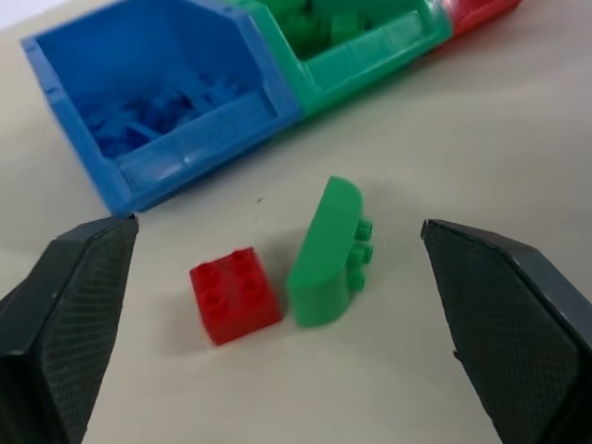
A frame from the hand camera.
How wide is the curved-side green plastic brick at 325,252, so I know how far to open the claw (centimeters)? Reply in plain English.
The width across the curved-side green plastic brick at 325,252 works out to 2.9 cm.
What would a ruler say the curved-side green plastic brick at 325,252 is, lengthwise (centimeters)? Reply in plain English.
Measured end to end, the curved-side green plastic brick at 325,252 is approximately 6.5 cm.
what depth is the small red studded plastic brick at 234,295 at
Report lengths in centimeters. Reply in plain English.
The camera sees the small red studded plastic brick at 234,295 at a depth of 18.3 cm.
